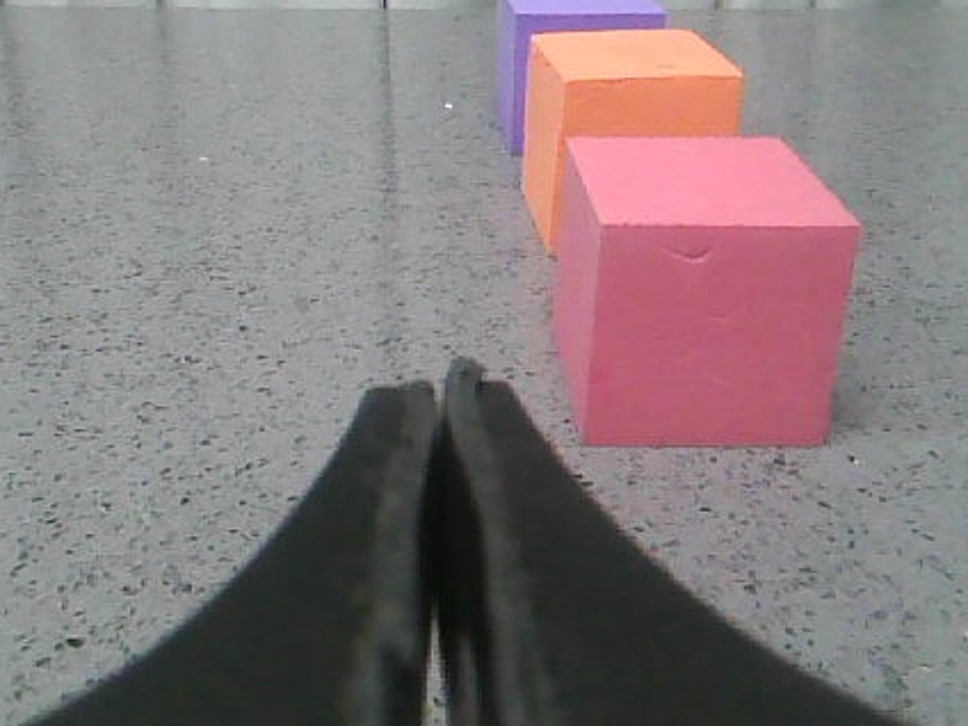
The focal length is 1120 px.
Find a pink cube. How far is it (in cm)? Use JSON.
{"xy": [711, 249], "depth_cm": 25.4}
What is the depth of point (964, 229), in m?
0.399
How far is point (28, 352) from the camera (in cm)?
31.4
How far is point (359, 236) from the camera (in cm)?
38.9
